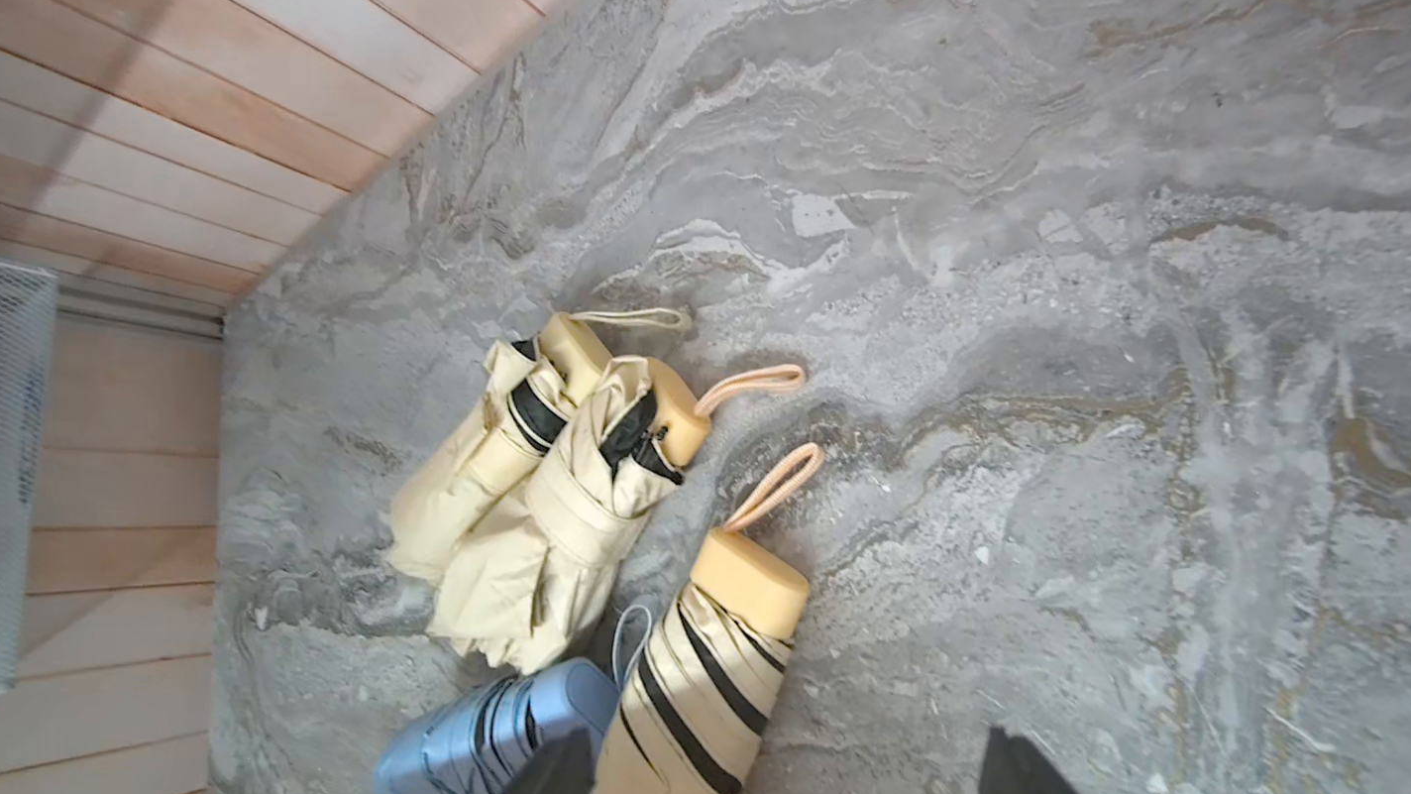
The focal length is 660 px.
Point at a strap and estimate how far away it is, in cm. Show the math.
Pixel: (780, 379)
Endpoints: (698, 402), (805, 371)
Size in pixels = √((805 − 698)² + (402 − 371)²) = 111 px
Physical size ≈ 5.2 cm
Depth = focal length × physical size / size in pixels = 660 × 5.2 / 111 = 30.9 cm
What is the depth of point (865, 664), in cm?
28.2
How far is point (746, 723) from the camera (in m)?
0.280
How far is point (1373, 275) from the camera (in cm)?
20.9
